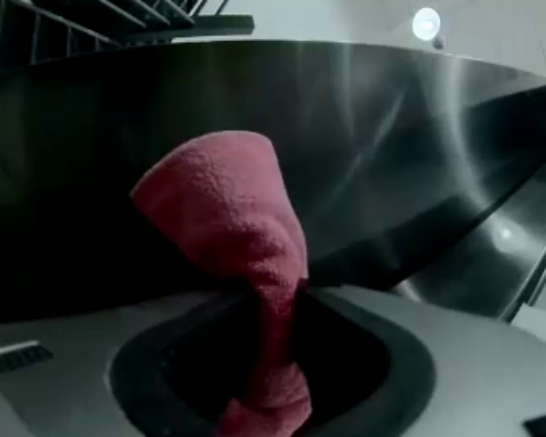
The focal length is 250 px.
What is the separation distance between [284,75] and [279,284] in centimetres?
13.3

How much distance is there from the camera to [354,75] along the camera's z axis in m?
0.167

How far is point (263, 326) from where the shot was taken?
0.358 ft

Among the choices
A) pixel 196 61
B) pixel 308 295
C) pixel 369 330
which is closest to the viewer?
pixel 369 330

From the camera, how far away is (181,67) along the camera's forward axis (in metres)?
0.125

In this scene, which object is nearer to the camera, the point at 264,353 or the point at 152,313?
the point at 152,313

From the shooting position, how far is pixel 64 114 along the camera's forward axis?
109 mm

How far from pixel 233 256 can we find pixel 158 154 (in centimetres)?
8.0

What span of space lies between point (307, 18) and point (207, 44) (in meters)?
4.314

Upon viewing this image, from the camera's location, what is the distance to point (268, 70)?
0.144 metres

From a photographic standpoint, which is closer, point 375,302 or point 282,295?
point 375,302

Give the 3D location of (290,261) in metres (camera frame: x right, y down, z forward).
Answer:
(0.008, 0.019, 0.109)

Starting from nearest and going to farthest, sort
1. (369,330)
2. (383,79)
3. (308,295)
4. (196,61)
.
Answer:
(369,330) < (308,295) < (196,61) < (383,79)

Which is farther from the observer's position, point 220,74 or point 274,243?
point 220,74

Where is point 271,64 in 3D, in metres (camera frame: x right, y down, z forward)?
(-0.001, -0.103, 0.143)

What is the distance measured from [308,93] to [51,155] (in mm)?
175

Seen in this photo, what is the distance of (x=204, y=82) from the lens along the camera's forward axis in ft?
0.434

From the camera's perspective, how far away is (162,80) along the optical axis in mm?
123

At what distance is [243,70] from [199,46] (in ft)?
0.107

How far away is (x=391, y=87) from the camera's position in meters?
0.183

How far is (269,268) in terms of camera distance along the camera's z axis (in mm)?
105

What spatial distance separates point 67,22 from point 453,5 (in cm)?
535.4

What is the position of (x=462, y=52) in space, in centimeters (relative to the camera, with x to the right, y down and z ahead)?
(327.5, -260.2, 285.7)
